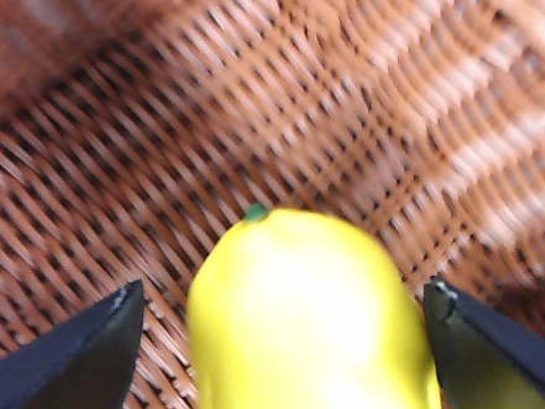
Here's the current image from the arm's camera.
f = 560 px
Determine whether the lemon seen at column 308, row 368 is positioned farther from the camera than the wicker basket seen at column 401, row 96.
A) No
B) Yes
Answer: A)
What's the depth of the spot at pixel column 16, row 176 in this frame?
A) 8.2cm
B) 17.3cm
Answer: B)
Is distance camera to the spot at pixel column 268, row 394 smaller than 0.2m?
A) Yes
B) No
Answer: A)
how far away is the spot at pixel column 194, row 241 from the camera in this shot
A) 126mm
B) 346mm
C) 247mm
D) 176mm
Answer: D)
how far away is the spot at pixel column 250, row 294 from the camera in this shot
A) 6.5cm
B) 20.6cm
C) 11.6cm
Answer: C)
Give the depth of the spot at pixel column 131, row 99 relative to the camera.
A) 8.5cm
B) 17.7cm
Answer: B)
